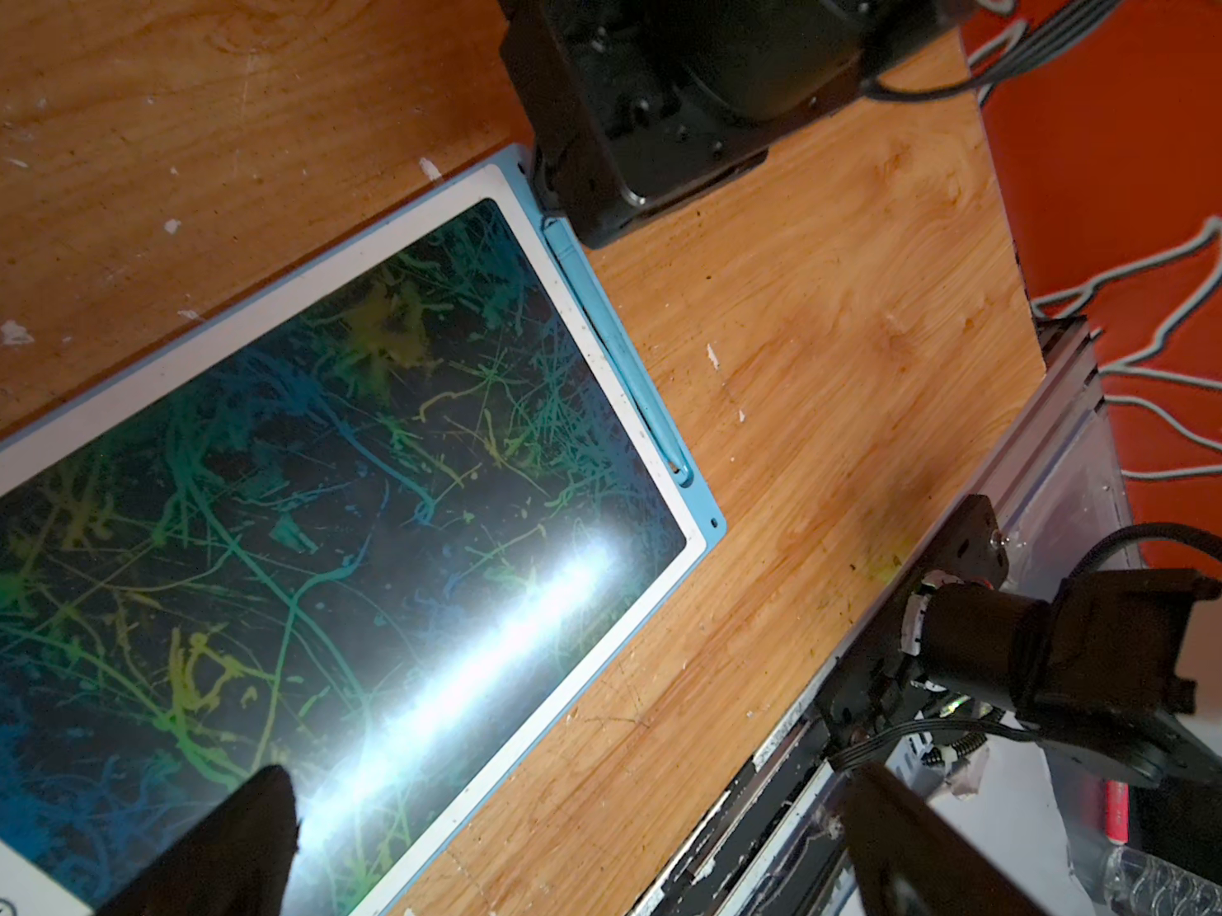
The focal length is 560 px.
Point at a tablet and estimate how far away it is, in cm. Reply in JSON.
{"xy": [323, 551], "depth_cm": 19.3}
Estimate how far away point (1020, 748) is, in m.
0.44
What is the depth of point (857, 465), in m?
0.33
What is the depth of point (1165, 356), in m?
0.44
